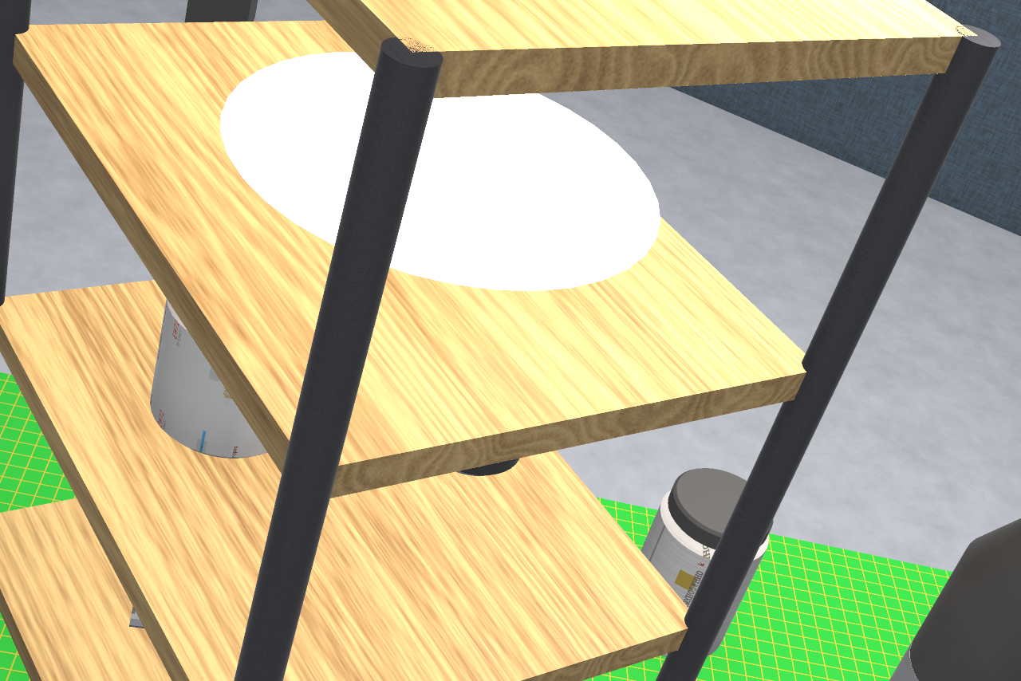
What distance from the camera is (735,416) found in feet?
8.238

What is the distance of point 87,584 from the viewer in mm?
981

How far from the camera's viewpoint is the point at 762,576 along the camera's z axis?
118.7cm

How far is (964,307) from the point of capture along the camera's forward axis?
302.3 cm

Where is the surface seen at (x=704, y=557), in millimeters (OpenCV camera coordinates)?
(130, 145, 1028)

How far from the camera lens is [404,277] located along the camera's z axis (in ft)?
2.321

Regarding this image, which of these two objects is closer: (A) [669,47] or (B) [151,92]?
(A) [669,47]

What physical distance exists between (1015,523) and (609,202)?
0.994ft

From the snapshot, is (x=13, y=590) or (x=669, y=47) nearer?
(x=669, y=47)

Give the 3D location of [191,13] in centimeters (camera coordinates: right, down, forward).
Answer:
(-63.3, -64.9, 305.4)

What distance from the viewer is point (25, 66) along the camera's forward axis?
2.592ft

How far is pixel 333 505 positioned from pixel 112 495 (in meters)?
0.117

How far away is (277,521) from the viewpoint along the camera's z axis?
0.588 m

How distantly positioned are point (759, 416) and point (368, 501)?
5.751 ft

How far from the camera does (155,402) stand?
84.1cm

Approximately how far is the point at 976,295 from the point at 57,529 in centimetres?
241.4

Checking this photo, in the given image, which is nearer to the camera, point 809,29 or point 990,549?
point 809,29
